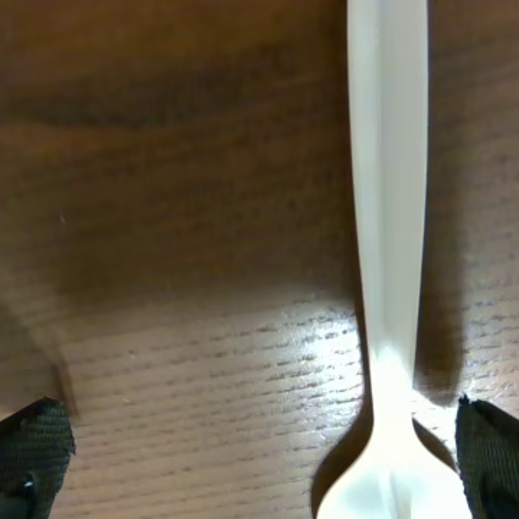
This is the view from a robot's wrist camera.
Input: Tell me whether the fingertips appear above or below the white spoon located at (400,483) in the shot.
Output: above
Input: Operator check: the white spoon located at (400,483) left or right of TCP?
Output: right
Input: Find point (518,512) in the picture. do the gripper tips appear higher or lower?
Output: higher
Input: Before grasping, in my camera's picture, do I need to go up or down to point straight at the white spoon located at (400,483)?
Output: down
